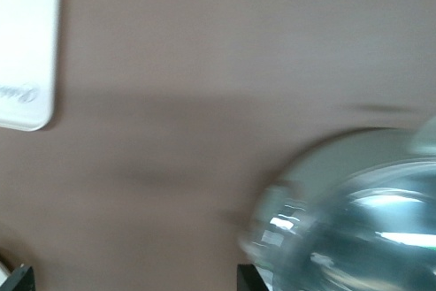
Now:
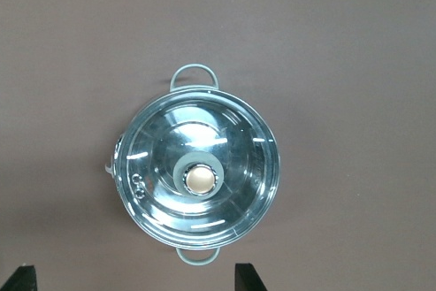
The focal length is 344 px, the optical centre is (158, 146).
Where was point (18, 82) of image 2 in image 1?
[130, 65]
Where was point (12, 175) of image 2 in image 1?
[97, 194]
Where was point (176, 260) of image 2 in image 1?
out of view
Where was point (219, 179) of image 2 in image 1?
out of view
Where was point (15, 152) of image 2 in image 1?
[107, 164]
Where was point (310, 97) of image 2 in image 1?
out of view
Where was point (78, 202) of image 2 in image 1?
[180, 255]
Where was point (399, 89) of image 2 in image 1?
out of view
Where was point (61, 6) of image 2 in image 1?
out of view
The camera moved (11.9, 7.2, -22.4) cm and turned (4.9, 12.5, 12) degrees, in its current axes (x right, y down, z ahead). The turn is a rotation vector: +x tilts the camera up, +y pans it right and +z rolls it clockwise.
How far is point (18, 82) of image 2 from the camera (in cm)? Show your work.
Same point in image 1: (130, 65)
Lens distortion: small
Corrected for the turn = (130, 65) rotated by (-4.9, -12.5, -12) degrees = (39, 108)
Disparity in y = 108 - 82 = 26 px
Pixels from centre = 108 - 146 = -38 px
Depth = (focal length * move down - pixels from centre * move ahead) / disparity = (344 * 7.2 - (-38) * (-22.4)) / 26 = (2476.8 - 851.2) / 26 = 1625.6 / 26 = 62.5 cm
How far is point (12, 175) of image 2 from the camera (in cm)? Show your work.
Same point in image 1: (97, 194)
Lens distortion: small
Corrected for the turn = (97, 194) rotated by (-4.9, -12.5, -12) degrees = (30, 249)
Disparity in y = 249 - 175 = 74 px
Pixels from centre = 249 - 146 = 103 px
Depth = (focal length * move down - pixels from centre * move ahead) / disparity = (344 * 7.2 - 103 * (-22.4)) / 74 = (2476.8 - (-2307.2)) / 74 = 4784 / 74 = 64.6 cm
